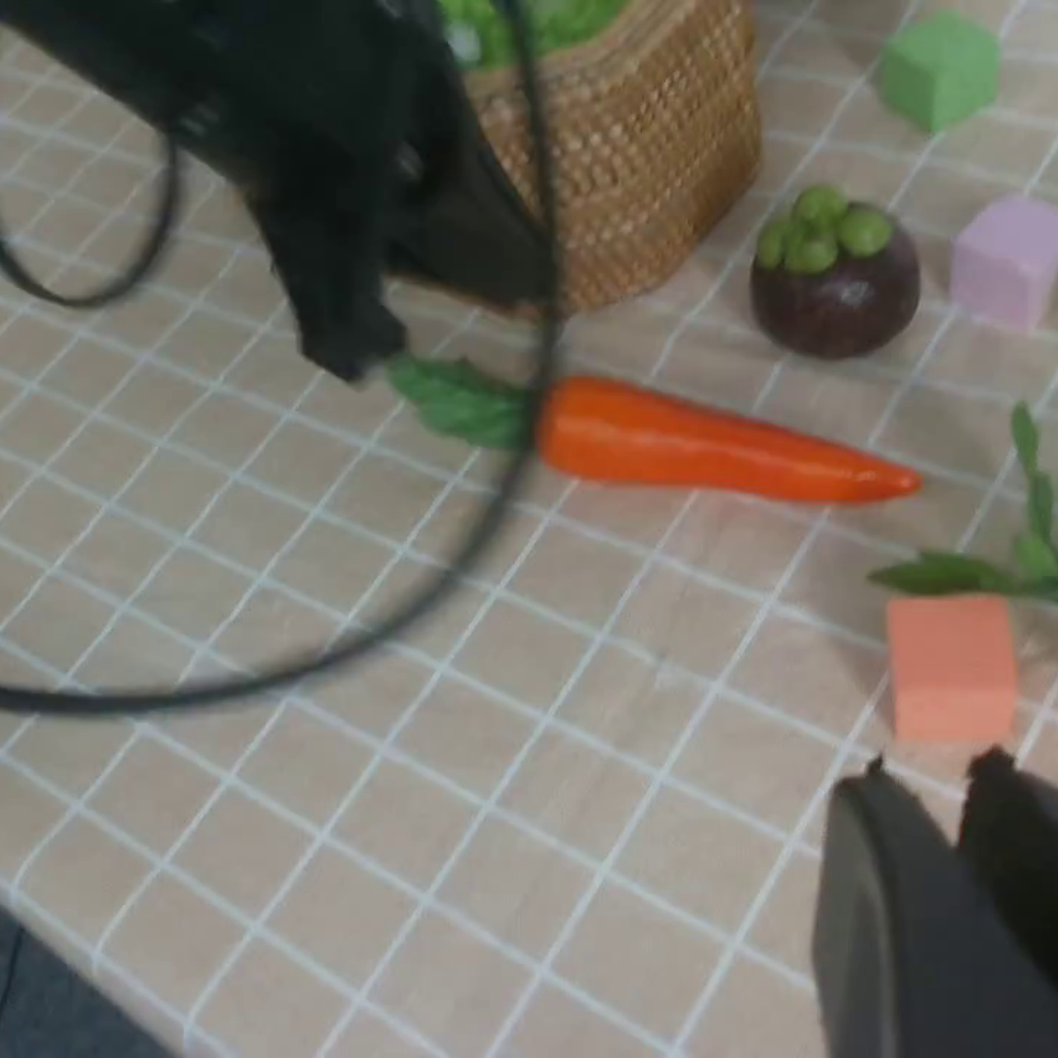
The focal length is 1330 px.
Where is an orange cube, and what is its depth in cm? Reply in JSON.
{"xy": [948, 634], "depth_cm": 42.7}
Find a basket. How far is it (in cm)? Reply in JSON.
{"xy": [654, 122], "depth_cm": 53.1}
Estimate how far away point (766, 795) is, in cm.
45.1
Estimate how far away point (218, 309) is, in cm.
68.0
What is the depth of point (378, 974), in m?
0.45
